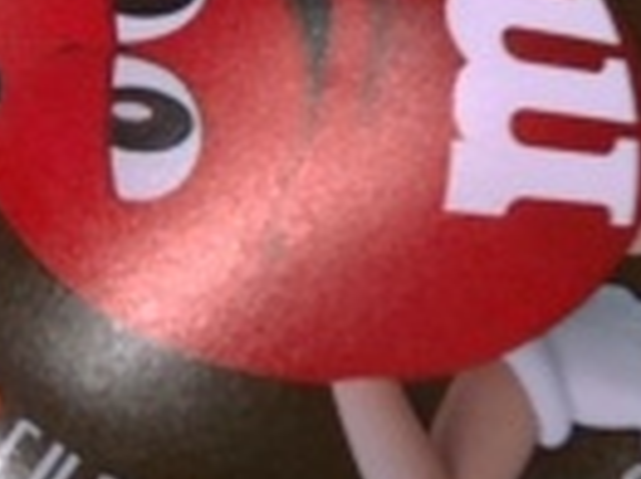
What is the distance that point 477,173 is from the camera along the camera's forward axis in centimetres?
5.0

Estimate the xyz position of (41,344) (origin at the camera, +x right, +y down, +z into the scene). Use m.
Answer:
(-0.012, 0.004, 0.043)

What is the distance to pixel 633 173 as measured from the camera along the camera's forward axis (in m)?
0.052

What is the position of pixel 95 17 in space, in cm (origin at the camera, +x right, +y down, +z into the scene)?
(-1.1, -1.1, 5.0)

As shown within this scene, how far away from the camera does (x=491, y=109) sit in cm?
5.1

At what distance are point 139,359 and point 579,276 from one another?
0.063 feet

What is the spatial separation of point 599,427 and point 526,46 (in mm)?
18

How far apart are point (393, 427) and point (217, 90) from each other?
0.056 ft

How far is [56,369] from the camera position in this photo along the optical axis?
1.68 inches

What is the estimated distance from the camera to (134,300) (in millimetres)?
44

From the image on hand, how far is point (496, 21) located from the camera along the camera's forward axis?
5.4cm

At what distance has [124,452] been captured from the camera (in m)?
0.042

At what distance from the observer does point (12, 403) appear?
42 millimetres

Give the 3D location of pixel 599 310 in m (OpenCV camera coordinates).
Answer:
(0.011, 0.003, 0.048)

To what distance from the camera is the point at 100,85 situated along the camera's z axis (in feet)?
0.158
